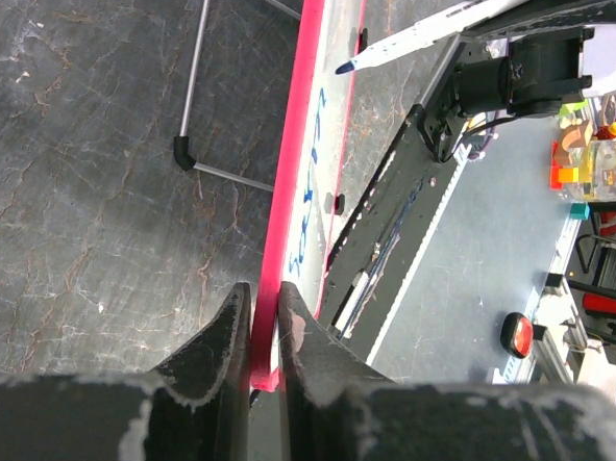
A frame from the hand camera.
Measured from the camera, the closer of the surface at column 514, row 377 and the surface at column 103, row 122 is the surface at column 103, row 122.
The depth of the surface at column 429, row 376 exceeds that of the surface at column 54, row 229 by 33.0 centimeters.
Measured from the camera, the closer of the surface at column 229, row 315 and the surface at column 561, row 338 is the surface at column 229, row 315.
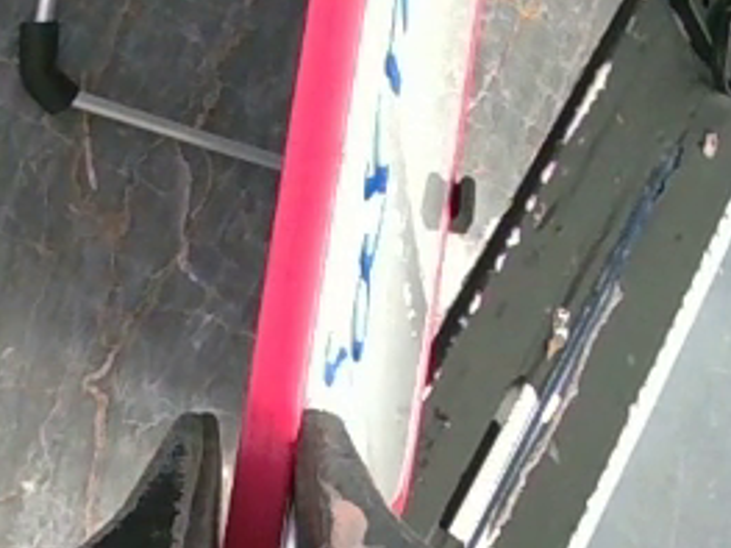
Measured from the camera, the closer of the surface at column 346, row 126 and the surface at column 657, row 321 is the surface at column 346, row 126.
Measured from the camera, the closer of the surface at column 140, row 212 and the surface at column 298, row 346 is the surface at column 298, row 346.
